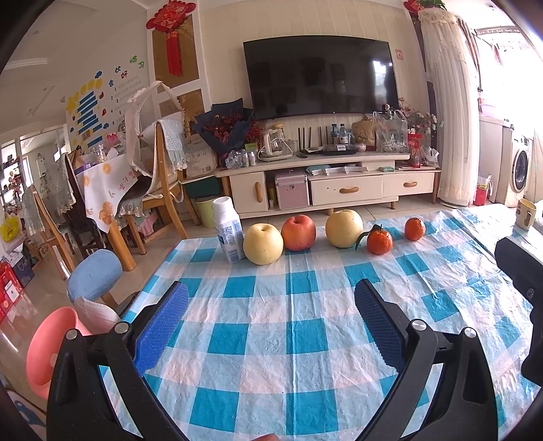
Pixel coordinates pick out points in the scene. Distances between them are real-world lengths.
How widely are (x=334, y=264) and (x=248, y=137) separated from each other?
53.19 inches

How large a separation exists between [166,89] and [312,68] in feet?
3.622

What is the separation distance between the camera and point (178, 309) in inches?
3.73

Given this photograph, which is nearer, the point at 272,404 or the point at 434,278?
the point at 272,404

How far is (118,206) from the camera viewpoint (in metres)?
1.202

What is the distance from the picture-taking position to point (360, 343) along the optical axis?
0.227m

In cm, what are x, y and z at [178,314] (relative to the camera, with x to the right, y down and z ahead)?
(-4.9, 4.7, 9.4)

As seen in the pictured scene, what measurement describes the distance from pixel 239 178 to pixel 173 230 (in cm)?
81.3

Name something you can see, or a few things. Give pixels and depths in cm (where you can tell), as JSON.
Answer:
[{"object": "blue-checked tablecloth", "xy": [291, 339], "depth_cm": 25.5}, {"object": "blue stool", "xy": [95, 274]}, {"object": "yellow pear", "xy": [263, 243], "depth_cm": 38.7}, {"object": "pink bin", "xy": [47, 353]}, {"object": "red apple", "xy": [298, 232], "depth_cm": 41.7}, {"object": "white plastic bottle", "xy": [228, 234], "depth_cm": 40.5}]

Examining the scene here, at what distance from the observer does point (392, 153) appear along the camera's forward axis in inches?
51.64

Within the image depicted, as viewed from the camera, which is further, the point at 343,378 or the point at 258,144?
the point at 258,144

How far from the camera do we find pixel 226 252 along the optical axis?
42.4cm

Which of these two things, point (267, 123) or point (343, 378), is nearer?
point (343, 378)

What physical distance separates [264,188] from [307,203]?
1.029ft

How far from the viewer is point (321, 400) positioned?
16.8cm

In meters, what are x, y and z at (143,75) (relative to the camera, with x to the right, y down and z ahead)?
(-1.188, -1.368, 1.273)

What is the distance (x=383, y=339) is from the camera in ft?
0.233

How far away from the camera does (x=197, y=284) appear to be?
38.5 cm
